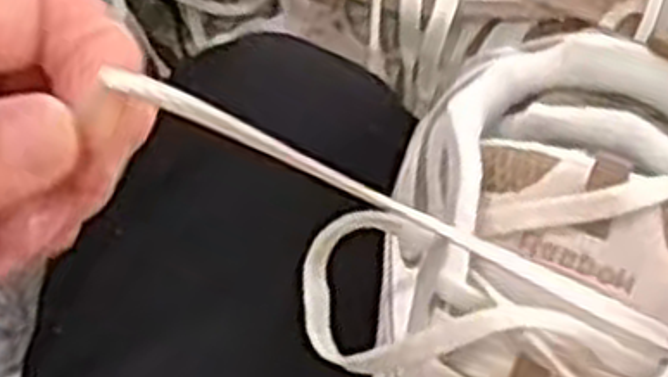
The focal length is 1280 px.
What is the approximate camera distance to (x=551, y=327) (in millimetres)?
353

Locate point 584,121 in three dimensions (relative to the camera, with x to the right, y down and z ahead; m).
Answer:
(0.079, -0.021, 0.399)

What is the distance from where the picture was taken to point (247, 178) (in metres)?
0.405

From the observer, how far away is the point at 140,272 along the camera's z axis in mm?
412

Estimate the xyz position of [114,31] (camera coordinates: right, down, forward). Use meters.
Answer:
(-0.044, -0.031, 0.260)

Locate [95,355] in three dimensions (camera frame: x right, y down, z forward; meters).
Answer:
(-0.075, 0.052, 0.416)

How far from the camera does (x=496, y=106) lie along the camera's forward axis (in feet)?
1.318

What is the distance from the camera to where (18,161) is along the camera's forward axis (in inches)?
9.82

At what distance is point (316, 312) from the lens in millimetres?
390

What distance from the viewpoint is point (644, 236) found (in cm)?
35.9

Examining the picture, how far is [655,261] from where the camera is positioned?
356 millimetres

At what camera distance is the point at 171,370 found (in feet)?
1.349
